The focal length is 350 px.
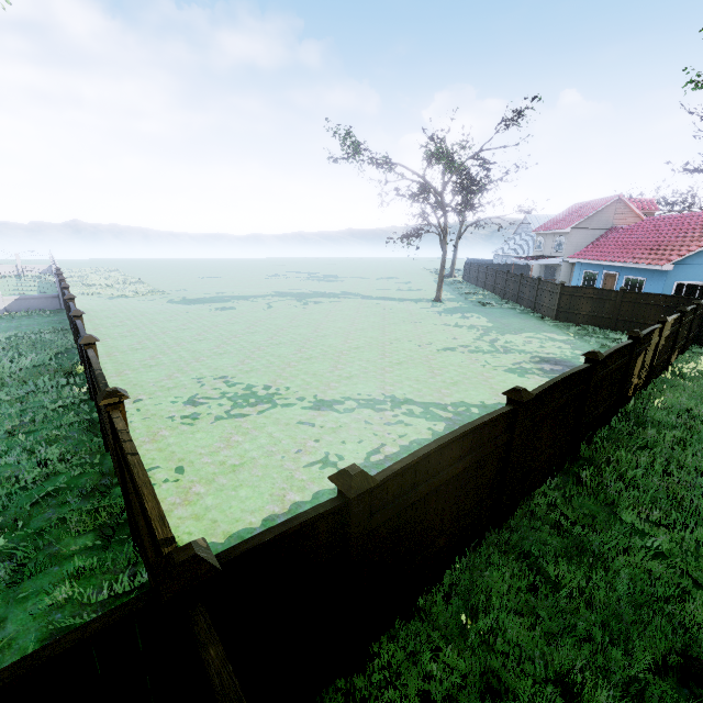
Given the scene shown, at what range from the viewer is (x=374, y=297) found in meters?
31.5

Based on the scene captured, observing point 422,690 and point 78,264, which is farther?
point 78,264

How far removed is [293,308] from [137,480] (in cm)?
2190

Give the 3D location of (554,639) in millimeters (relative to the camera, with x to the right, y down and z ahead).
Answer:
(2423, 3448, 4203)

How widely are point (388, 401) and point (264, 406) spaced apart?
360 centimetres

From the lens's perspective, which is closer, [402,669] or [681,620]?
[402,669]

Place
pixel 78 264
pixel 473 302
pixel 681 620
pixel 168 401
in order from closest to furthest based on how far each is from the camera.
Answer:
pixel 681 620 → pixel 168 401 → pixel 473 302 → pixel 78 264

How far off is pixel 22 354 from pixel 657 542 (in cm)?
1899

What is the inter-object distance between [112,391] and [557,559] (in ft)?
21.5

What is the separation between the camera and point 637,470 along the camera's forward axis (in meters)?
6.81

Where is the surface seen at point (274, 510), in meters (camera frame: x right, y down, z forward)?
(-1.35, 2.76, 6.11)

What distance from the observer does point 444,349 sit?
15742 millimetres

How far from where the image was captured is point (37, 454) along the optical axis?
288 inches

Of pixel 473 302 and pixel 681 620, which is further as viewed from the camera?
pixel 473 302

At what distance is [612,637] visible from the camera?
4160 millimetres

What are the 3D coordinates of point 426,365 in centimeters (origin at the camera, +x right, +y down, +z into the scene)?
(293, 53, 1368)

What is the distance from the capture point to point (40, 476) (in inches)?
266

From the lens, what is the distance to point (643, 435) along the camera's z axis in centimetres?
831

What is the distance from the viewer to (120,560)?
16.7 feet

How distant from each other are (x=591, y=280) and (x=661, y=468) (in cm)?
2463

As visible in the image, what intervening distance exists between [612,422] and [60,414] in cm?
1441

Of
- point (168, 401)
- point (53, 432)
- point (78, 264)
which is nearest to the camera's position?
point (53, 432)

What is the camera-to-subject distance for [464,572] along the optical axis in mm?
5031
